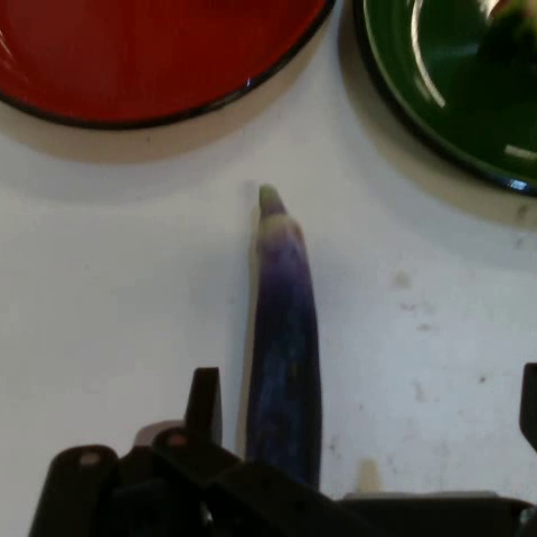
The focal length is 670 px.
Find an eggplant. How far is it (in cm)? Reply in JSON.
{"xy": [283, 358], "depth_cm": 31.2}
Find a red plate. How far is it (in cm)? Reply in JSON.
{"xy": [52, 90], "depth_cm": 39.6}
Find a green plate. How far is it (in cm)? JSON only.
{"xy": [444, 113], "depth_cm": 37.1}
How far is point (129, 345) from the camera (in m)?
0.356
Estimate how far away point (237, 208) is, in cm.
37.1
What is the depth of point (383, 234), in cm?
36.0
